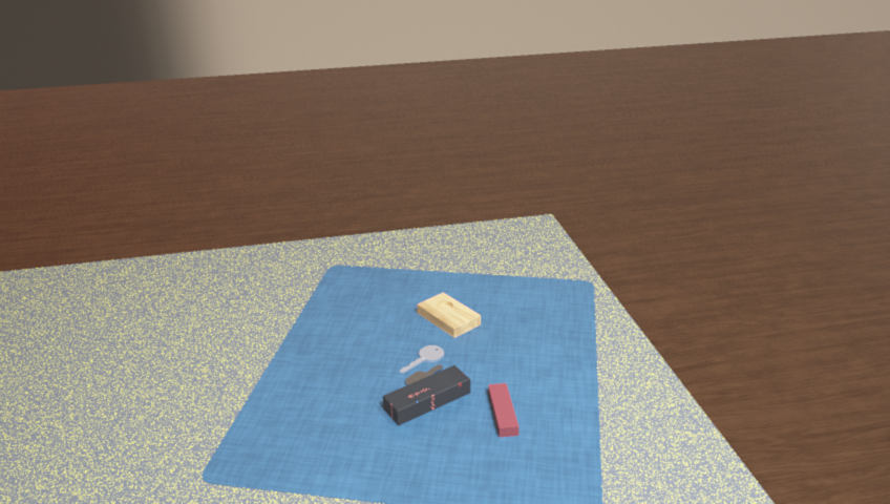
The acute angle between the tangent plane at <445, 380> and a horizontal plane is 0°.
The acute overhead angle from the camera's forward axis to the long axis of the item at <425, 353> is 46°.
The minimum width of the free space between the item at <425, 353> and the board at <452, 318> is 1 inch.
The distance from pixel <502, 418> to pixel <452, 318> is 7 inches.
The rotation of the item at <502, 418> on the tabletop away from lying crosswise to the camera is 84°.
